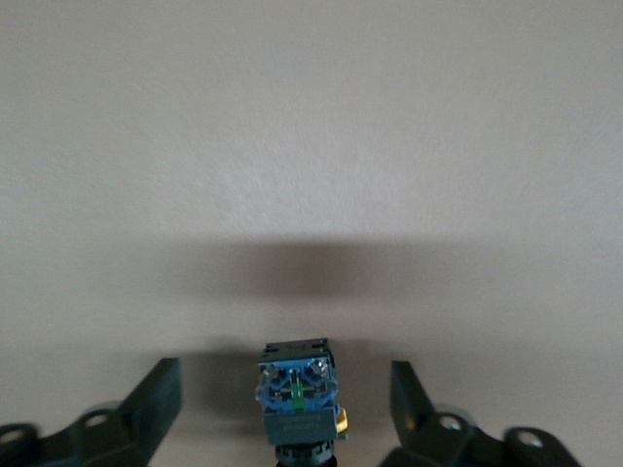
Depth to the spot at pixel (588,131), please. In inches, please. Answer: roughly 7.5 in
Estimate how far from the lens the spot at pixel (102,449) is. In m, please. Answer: roughly 0.096 m
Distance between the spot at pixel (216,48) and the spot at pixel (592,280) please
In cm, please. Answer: roughly 22.6 cm
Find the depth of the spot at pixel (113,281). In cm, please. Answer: roughly 19.3 cm
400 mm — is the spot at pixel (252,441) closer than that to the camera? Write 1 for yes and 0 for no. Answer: 1
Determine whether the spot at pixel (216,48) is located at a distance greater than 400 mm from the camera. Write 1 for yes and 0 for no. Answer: 0
